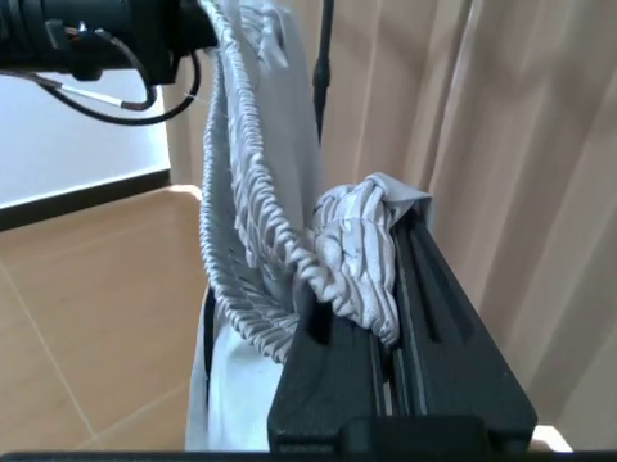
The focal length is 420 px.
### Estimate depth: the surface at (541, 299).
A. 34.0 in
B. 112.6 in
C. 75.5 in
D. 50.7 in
A

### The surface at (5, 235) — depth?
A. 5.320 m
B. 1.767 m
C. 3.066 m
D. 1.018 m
B

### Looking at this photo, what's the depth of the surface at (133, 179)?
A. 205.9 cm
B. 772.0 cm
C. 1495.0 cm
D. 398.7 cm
A

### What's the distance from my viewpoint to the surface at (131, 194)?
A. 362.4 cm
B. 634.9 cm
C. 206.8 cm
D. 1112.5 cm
C

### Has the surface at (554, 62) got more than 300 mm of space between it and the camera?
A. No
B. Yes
B

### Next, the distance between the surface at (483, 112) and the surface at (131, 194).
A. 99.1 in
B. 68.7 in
B

